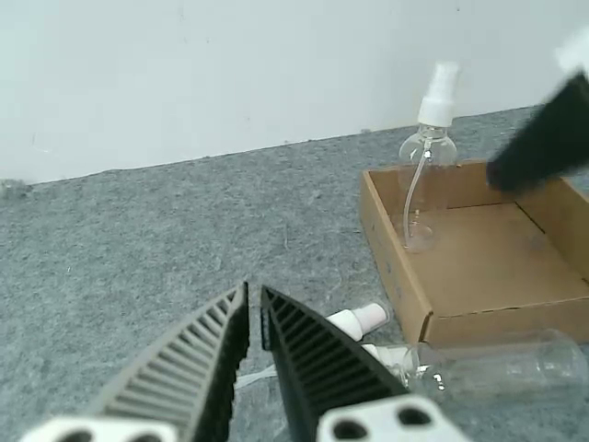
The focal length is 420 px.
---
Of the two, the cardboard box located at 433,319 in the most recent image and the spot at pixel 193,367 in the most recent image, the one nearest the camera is the spot at pixel 193,367 in the most recent image.
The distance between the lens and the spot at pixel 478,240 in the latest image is 39.0 centimetres.
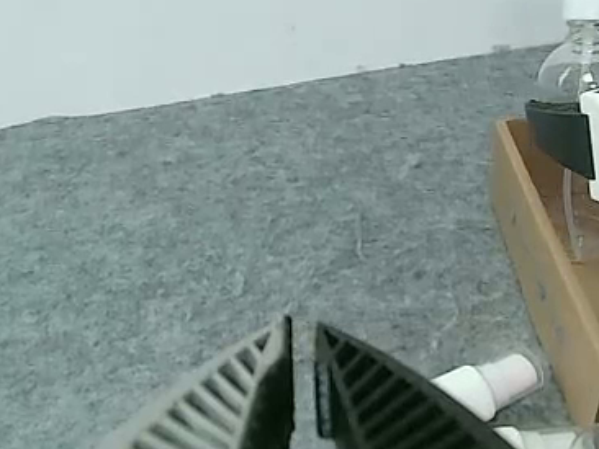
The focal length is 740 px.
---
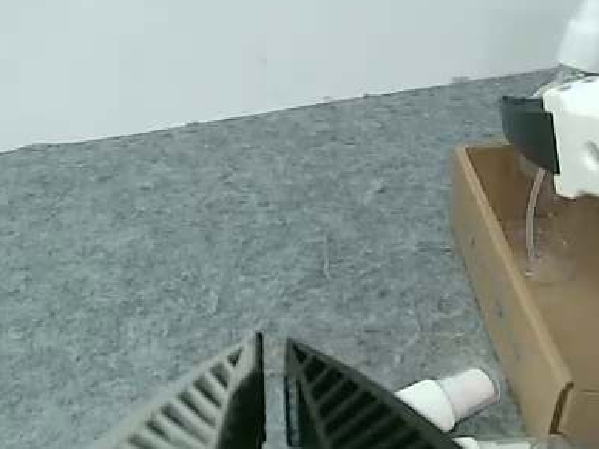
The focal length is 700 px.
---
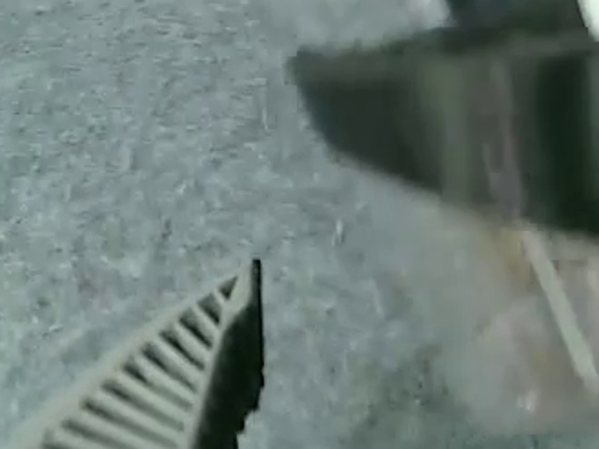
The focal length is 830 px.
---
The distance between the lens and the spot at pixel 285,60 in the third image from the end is 56.7 centimetres.
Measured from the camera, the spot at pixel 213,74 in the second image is 56.5 centimetres away.
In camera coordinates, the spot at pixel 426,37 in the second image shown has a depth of 57.2 centimetres.
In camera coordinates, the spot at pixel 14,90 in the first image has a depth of 48.0 centimetres.
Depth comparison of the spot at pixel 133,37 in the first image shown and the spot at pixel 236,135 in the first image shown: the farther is the spot at pixel 236,135 in the first image shown.
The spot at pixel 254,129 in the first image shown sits 56.3 centimetres from the camera.
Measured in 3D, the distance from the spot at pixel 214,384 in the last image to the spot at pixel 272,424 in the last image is 15.0 centimetres.
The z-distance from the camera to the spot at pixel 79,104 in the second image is 56.4 centimetres.
